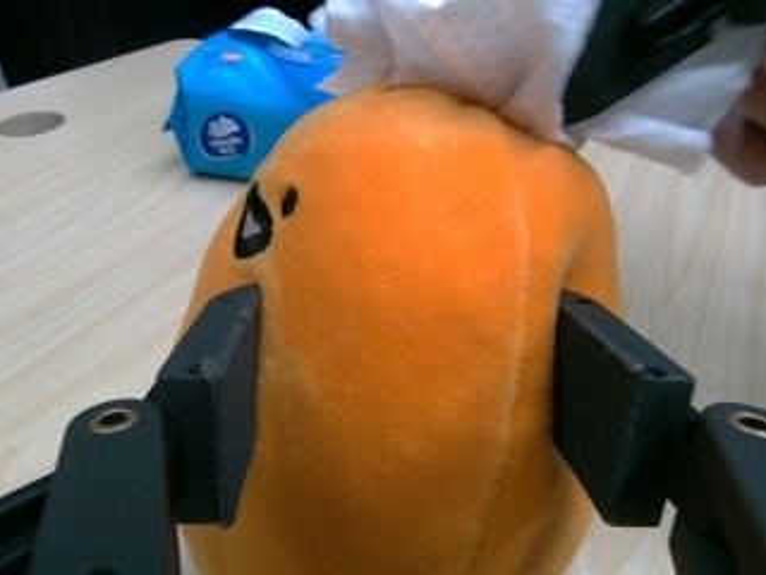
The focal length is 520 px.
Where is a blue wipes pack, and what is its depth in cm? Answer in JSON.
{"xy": [252, 75], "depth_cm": 29.9}
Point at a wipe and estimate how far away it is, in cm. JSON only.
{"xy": [491, 51], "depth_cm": 9.5}
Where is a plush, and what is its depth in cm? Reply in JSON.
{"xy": [412, 228], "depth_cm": 7.8}
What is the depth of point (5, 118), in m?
0.405
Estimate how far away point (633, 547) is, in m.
0.162
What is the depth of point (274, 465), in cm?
8.3
